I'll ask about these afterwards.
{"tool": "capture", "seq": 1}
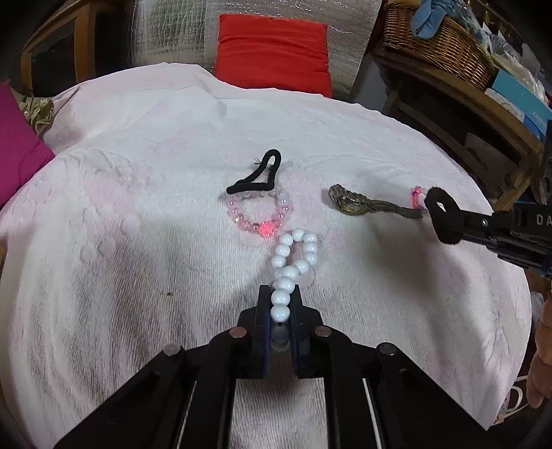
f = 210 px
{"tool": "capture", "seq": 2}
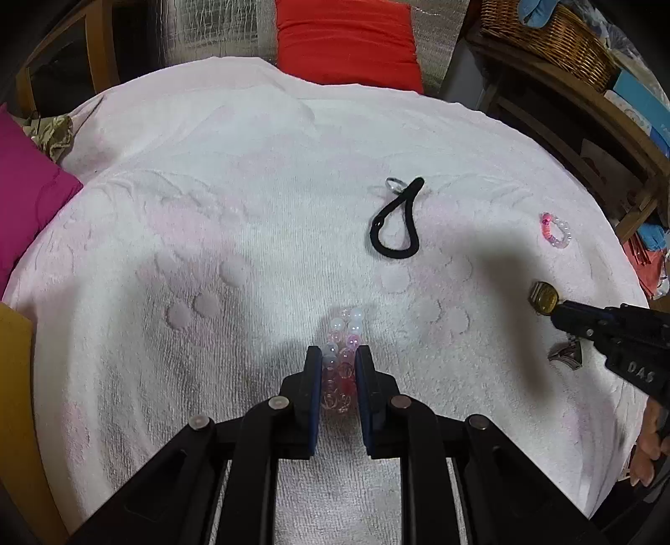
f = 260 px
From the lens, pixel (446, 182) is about 211 mm away.
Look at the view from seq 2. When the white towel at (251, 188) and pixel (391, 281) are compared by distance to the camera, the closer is pixel (391, 281).
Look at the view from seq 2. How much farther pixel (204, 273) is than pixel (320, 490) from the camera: 54 mm.
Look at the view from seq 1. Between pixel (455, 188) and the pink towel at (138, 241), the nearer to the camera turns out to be the pink towel at (138, 241).
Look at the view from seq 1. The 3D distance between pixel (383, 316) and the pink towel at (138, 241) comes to 185 mm.
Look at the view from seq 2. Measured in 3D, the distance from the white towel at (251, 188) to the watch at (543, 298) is 243 mm.
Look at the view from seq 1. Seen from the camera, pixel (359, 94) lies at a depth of 828 mm.
